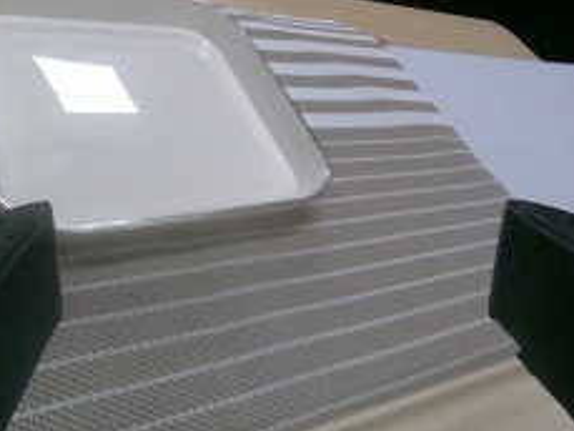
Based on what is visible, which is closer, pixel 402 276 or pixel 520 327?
pixel 520 327

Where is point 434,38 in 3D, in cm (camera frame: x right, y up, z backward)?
(13.5, 16.3, -51.4)

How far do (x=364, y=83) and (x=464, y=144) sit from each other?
0.249 ft

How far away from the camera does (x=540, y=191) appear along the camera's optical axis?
0.368 metres

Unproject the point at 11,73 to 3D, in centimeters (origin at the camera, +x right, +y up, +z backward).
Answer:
(-12.3, 6.3, -22.8)

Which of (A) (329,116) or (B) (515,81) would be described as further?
(B) (515,81)

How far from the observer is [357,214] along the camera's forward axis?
0.273 m

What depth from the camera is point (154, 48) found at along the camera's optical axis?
28.6 centimetres

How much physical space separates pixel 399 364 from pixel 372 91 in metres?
0.193

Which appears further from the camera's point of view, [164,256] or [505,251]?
[164,256]

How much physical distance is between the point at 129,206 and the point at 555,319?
163 mm

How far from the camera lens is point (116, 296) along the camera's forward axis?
185mm

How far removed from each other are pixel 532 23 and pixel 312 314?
1.264 m

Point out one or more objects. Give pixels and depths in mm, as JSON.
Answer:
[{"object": "white square plate", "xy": [124, 101], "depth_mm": 249}, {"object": "striped placemat", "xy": [219, 321], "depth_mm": 198}]

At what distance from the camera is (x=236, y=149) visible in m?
0.263

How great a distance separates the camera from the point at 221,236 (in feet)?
0.735

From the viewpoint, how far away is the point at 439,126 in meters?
0.368

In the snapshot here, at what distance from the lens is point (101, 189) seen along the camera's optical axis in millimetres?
210
